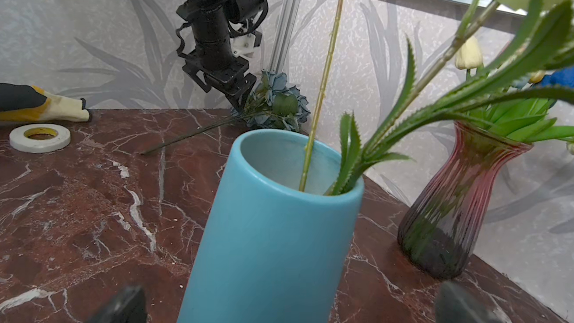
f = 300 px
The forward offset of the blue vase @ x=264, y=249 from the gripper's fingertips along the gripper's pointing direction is 31 mm.
